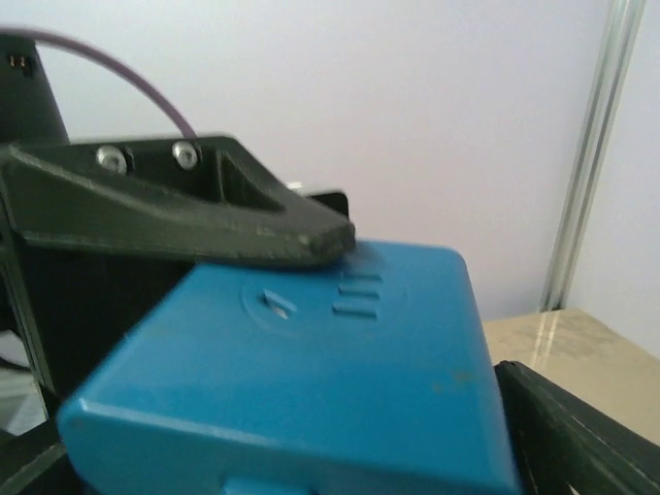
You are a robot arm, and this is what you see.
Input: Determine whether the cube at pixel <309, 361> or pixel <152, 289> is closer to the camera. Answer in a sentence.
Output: Of the two, the cube at pixel <309, 361> and pixel <152, 289>, the one nearest the camera is the cube at pixel <309, 361>.
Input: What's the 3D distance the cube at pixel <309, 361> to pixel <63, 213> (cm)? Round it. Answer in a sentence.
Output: The vector from the cube at pixel <309, 361> to pixel <63, 213> has a length of 7 centimeters.
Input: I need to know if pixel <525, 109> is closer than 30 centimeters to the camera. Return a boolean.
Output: False
